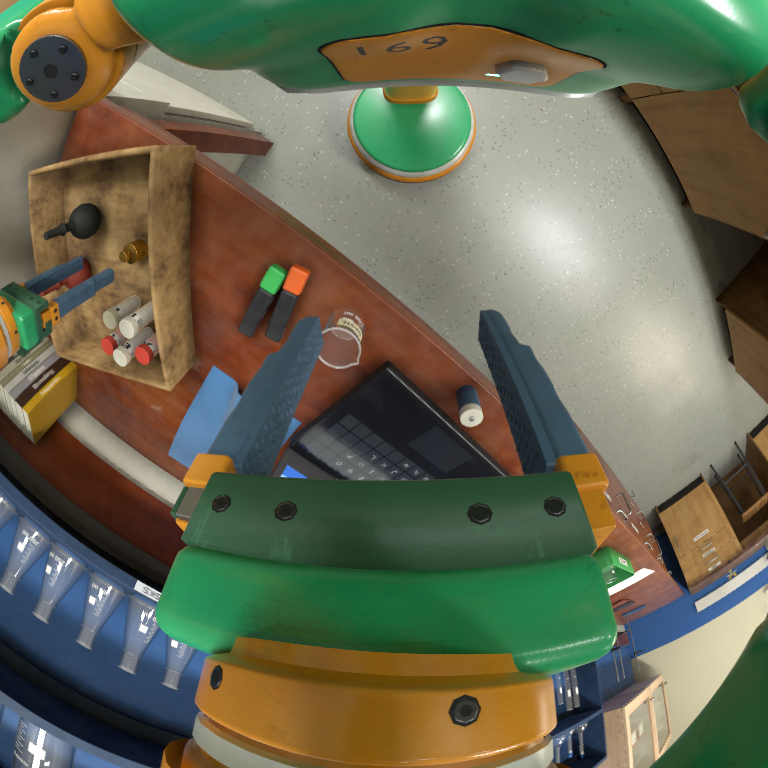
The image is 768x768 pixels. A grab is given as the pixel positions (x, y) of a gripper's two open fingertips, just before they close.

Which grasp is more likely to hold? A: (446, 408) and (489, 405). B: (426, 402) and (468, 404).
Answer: A

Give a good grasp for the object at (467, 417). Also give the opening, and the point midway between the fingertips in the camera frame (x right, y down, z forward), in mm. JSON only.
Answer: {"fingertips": [[450, 409], [486, 401]], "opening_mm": 54, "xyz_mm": [123, 31, 467]}

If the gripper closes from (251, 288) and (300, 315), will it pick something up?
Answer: Yes

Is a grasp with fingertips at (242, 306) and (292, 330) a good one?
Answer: Yes

